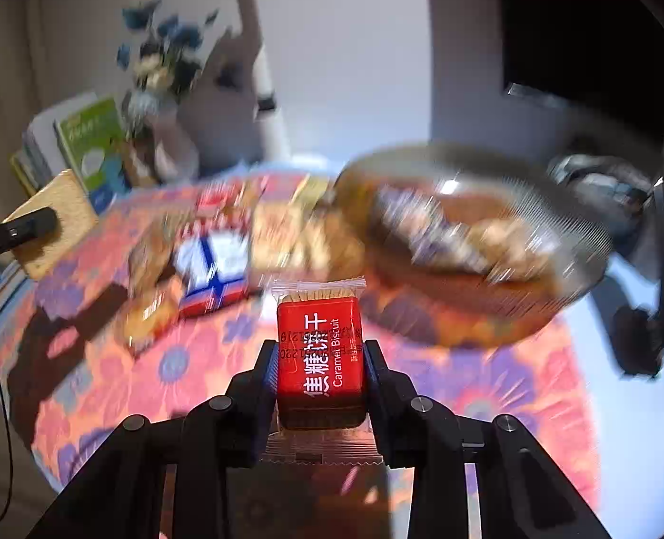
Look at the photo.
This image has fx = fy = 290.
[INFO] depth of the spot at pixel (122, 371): 201 millimetres
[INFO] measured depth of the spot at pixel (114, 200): 512 millimetres
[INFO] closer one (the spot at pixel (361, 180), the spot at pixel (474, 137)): The spot at pixel (361, 180)
